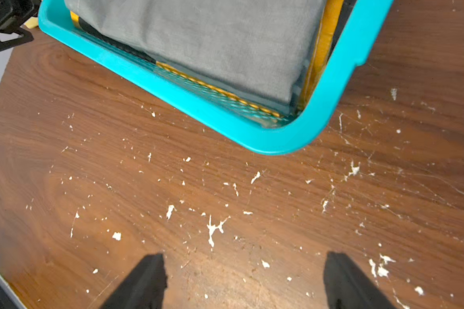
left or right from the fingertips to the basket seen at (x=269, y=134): Right
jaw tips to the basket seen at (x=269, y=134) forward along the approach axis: 7 centimetres
